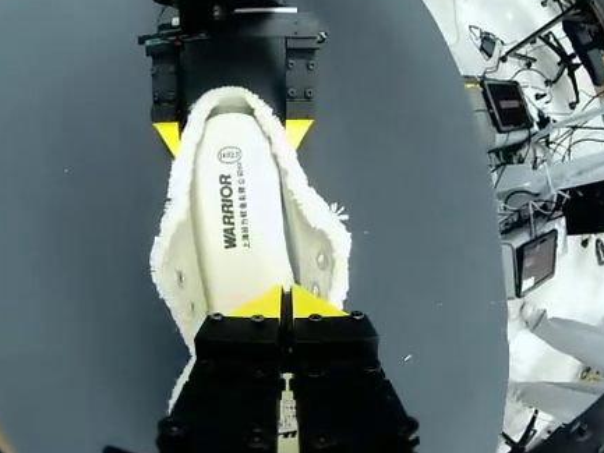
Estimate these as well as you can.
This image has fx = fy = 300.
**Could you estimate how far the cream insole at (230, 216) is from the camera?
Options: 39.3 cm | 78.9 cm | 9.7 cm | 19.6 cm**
19.6 cm

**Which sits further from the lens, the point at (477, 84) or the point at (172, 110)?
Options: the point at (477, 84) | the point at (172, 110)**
the point at (477, 84)

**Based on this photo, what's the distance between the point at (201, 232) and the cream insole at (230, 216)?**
2.3 cm

